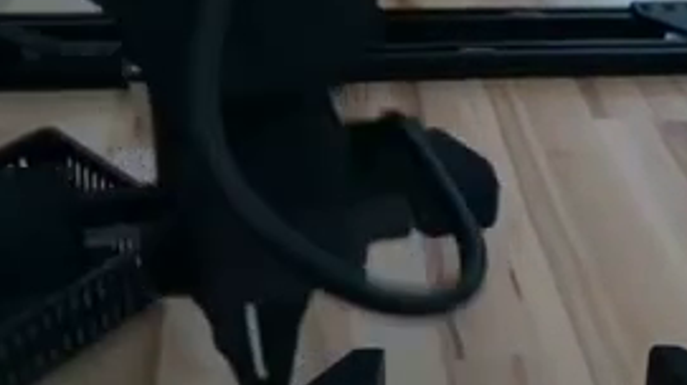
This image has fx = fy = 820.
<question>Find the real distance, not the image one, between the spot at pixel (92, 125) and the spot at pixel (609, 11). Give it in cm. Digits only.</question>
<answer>40.0</answer>
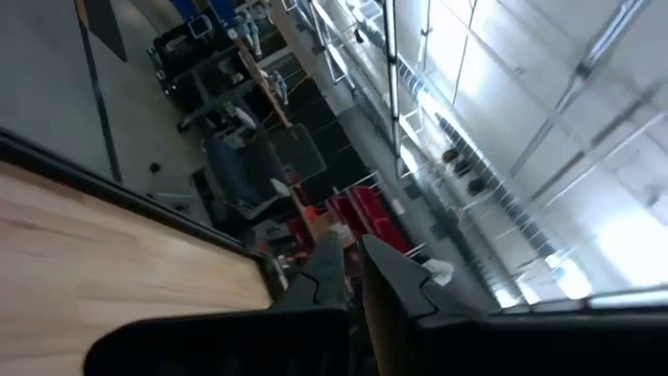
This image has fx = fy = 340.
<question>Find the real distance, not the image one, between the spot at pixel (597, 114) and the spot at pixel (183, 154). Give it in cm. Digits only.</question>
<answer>359.4</answer>
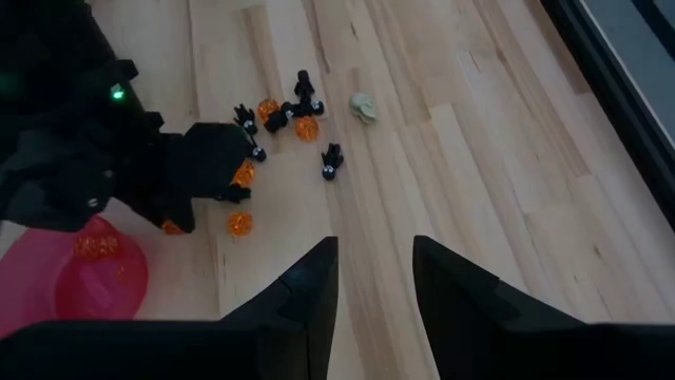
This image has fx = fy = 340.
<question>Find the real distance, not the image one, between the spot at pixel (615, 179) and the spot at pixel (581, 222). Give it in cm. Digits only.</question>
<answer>5.2</answer>
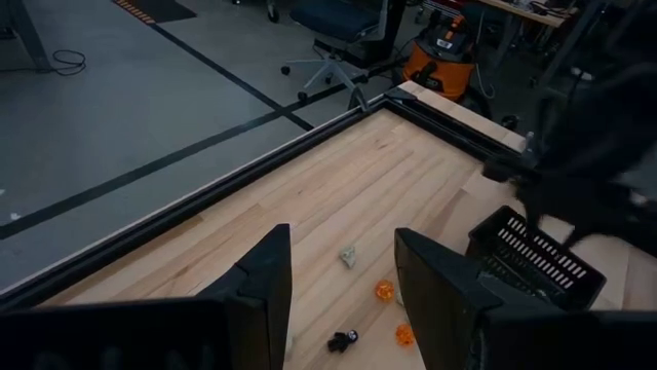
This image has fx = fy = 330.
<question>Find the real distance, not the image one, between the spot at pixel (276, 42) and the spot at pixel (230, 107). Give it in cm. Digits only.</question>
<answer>125.2</answer>
